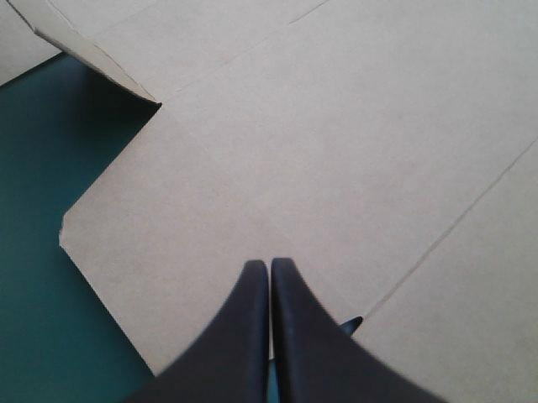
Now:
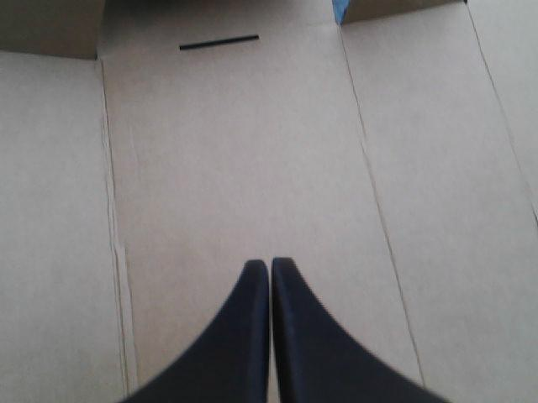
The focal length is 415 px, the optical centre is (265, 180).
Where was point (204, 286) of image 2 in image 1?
[148, 189]
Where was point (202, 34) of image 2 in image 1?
out of view
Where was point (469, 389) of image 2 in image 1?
[425, 256]
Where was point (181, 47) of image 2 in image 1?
out of view
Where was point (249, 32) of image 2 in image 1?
out of view
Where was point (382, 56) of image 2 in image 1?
out of view
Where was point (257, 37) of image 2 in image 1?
out of view
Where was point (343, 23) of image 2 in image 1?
out of view
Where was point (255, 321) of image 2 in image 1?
on the gripper
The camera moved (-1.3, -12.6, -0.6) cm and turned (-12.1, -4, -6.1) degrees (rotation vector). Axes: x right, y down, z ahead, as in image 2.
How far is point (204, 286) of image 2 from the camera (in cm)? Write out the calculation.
Match in image 1: (148, 189)
Lens distortion: small
Without the rotation = (148, 189) rotated by (12.1, 4, 6.1) degrees = (181, 90)
Parallax in y = 90 - 286 = -196 px
Pixels from centre = 90 - 180 = -90 px
Depth = (focal length * move down - pixels from centre * move ahead) / parallax = (415 * (-12.6) - (-90) * (-0.6)) / (-196) = (-5229 - 54) / (-196) = -5283 / (-196) = 27.0 cm
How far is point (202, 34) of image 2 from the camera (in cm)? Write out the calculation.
Match in image 1: out of view, so can't triangulate
Depth ~ 31.1 cm
